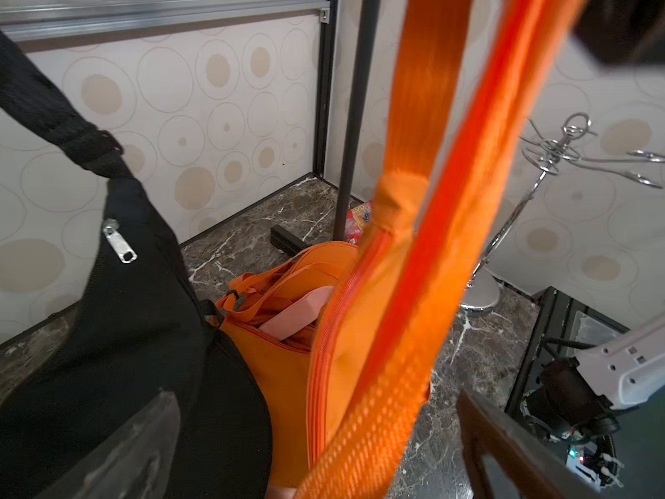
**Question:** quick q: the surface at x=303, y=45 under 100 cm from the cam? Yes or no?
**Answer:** yes

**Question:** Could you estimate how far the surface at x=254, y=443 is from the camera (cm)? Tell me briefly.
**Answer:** Depth: 34.4 cm.

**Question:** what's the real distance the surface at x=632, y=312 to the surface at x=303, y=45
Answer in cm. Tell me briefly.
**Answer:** That's roughly 94.4 cm.

